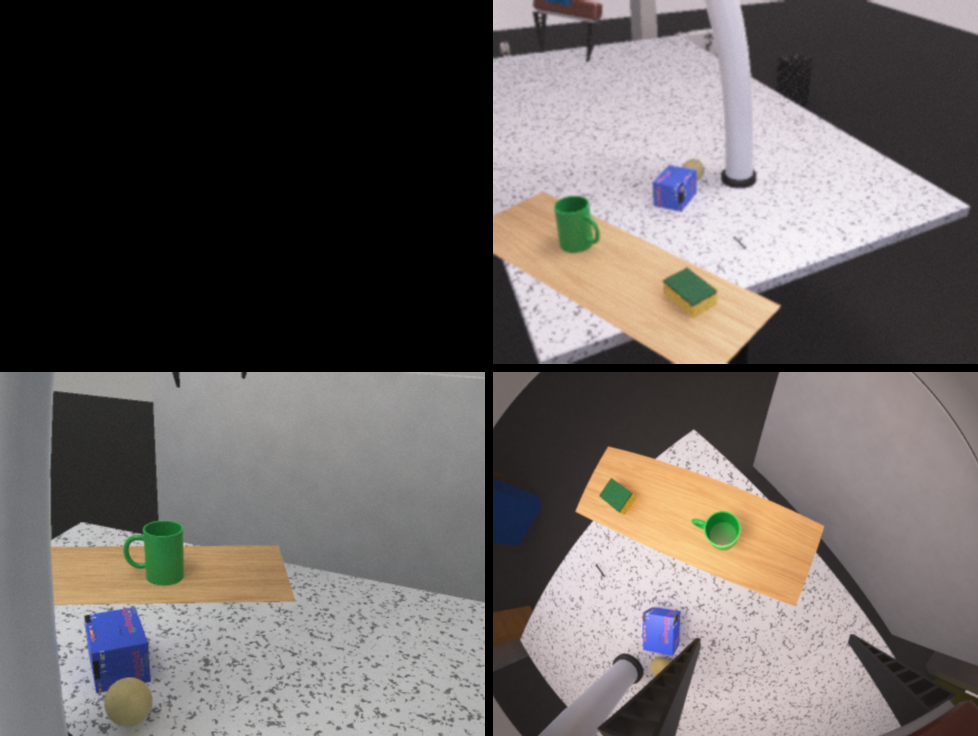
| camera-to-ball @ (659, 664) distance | 0.403 metres |
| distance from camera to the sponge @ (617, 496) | 0.435 metres |
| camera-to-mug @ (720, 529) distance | 0.470 metres |
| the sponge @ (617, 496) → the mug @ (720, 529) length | 0.275 metres |
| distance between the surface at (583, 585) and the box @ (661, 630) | 0.281 metres |
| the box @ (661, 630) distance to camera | 0.392 metres |
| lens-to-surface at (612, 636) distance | 0.448 metres |
